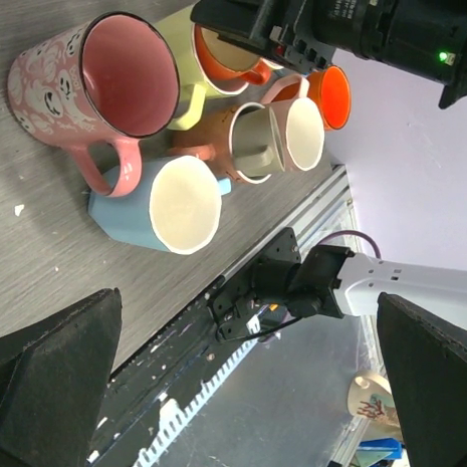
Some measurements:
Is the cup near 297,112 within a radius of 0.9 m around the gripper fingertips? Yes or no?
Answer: yes
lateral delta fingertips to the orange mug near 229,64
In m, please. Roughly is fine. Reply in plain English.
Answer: In the left-right direction, the orange mug near 229,64 is displaced from the claw by 0.02 m left.
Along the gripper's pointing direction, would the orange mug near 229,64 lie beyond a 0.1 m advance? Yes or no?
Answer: yes
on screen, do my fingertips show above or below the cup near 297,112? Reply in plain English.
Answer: The fingertips appear below the cup near 297,112 in the picture.
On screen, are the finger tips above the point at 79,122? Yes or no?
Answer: No.
